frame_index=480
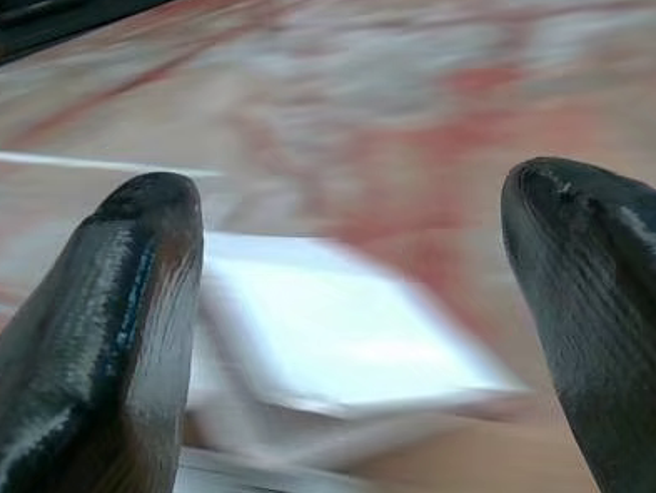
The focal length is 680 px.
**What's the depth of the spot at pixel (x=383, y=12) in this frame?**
roughly 521 mm

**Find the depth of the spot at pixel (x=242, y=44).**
roughly 494 mm

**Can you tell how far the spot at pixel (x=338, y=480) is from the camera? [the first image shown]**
roughly 159 mm

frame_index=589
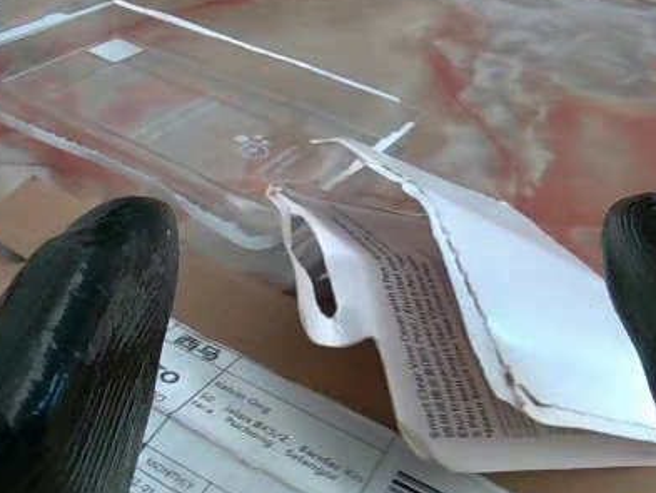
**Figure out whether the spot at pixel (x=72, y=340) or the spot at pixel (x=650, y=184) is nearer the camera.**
the spot at pixel (x=72, y=340)

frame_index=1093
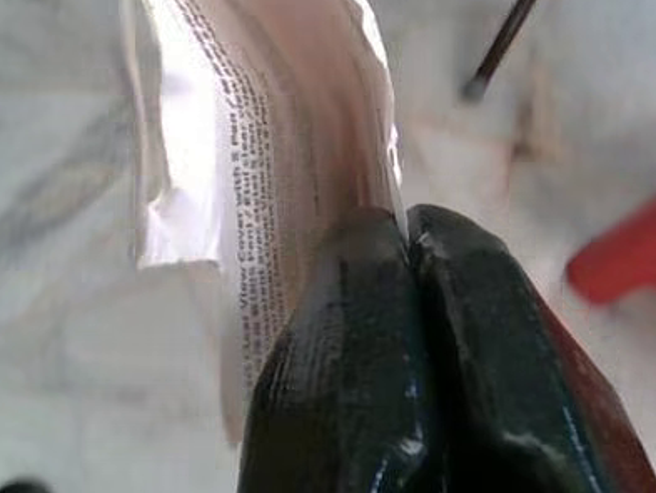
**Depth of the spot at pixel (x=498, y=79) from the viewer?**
roughly 850 mm

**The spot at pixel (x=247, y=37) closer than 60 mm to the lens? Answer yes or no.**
no

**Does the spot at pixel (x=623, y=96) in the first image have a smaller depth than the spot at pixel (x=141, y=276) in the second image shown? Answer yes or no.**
no

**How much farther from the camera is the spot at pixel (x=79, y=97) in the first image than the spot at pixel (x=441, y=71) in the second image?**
113 mm

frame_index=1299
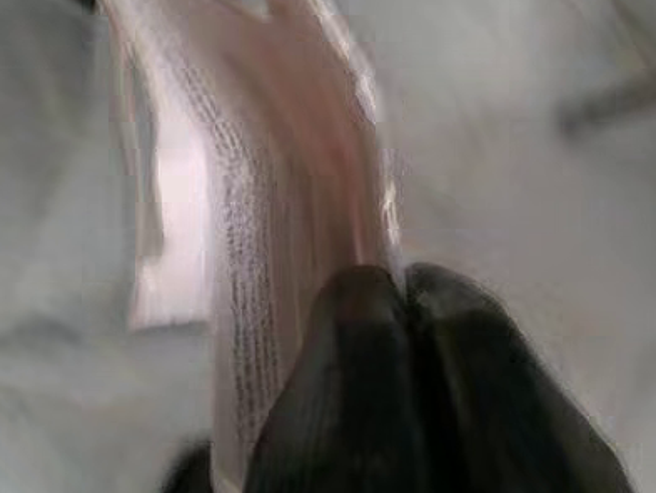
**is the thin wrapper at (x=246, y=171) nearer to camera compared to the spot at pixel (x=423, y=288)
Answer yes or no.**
no

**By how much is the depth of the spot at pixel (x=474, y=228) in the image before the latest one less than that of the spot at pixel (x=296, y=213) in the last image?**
48 mm

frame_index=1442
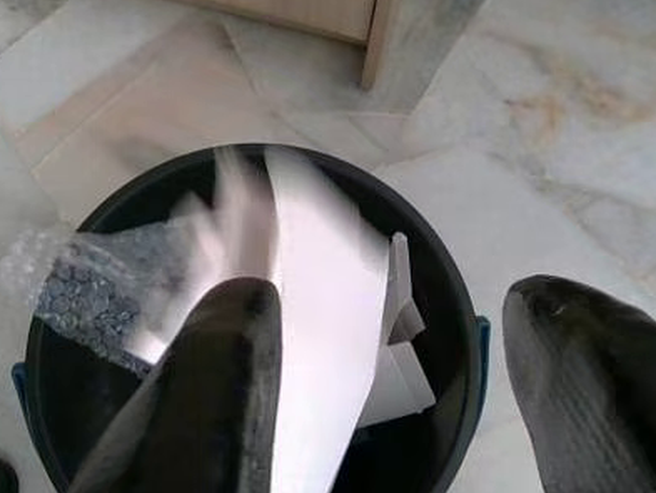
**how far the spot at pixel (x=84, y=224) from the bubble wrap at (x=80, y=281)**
roughly 36 mm

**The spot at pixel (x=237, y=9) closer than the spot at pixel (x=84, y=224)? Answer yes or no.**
no

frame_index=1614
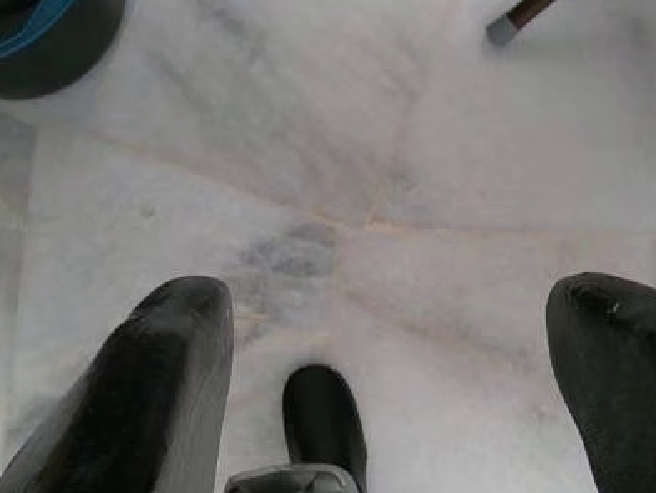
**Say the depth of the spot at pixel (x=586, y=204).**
roughly 655 mm

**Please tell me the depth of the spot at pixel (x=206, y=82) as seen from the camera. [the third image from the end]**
roughly 137 mm

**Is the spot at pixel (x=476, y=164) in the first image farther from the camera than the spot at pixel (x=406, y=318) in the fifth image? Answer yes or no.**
no

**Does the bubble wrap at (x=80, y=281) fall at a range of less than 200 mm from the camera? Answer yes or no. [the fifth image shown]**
no

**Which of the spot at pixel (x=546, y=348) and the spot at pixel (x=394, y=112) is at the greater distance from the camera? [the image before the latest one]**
the spot at pixel (x=394, y=112)

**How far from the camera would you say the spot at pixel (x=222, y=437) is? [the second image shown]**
roughly 137 mm

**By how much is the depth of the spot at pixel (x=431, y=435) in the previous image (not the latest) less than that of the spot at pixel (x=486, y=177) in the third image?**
359 mm

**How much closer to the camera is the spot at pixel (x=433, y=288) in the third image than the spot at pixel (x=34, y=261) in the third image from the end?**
552 mm

